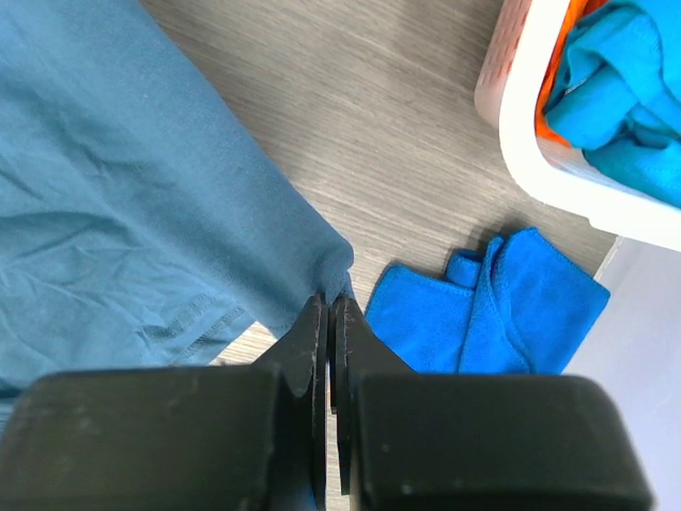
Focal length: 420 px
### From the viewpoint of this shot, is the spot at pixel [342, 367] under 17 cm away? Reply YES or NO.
YES

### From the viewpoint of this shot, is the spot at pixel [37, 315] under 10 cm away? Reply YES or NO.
NO

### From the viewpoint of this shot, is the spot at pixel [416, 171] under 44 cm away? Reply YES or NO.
YES

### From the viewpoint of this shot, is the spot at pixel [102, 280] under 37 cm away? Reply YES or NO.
YES

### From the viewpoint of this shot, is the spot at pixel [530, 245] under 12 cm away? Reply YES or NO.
NO

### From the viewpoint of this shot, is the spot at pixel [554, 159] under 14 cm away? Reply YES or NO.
NO

